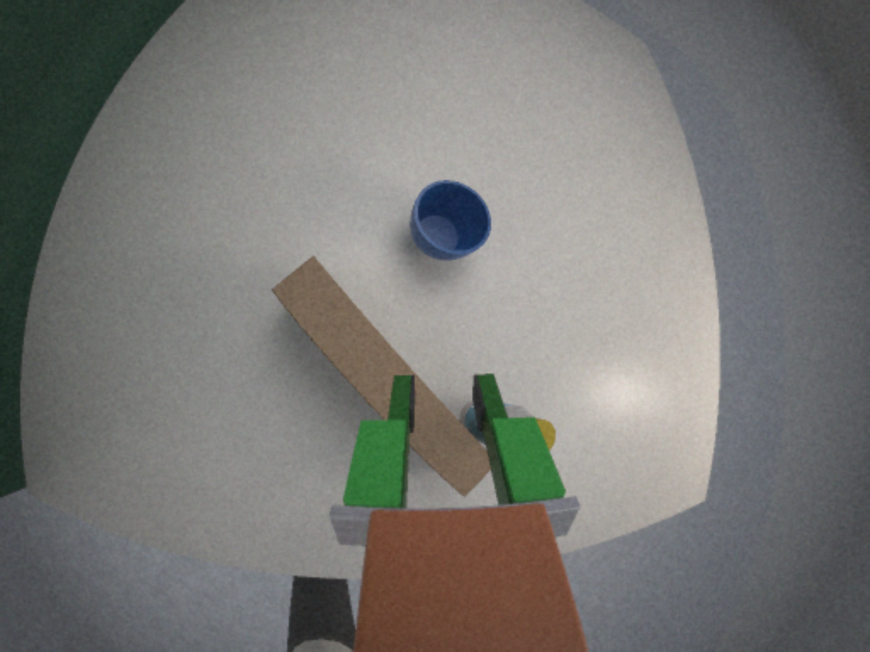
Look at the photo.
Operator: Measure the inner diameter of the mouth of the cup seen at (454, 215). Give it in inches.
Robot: Around 3 in.
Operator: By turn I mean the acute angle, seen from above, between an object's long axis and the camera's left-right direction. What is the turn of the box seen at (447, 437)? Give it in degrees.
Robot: Around 47°.
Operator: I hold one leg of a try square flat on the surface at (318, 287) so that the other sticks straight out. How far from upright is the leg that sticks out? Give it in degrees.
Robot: Around 0°.
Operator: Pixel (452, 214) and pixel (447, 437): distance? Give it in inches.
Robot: Around 9 in.
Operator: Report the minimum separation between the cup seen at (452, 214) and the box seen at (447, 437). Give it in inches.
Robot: Around 4 in.
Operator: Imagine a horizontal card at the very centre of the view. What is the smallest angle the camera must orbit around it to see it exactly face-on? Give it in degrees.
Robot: Around 19°.
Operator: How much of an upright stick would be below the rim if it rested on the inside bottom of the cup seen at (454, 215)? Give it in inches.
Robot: Around 2 in.
